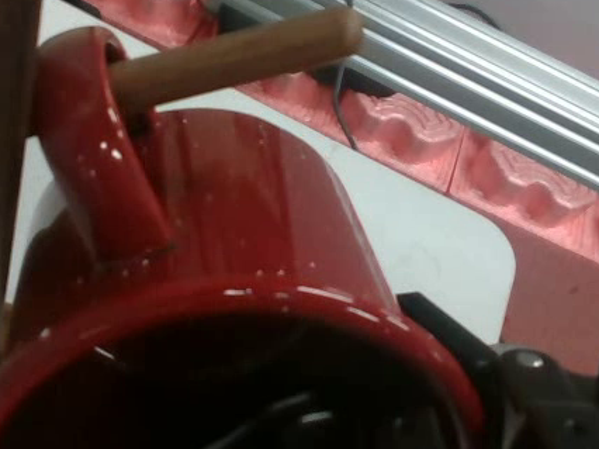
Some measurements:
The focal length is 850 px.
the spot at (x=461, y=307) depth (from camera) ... 0.492 metres
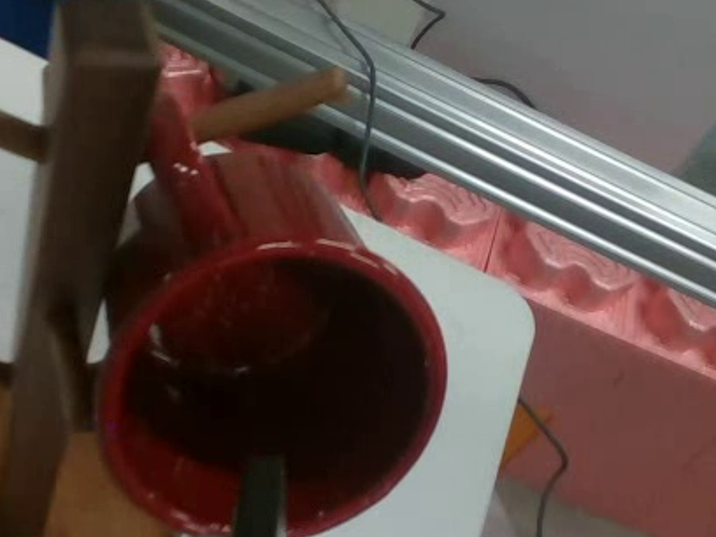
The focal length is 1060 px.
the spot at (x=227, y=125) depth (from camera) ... 0.292 metres
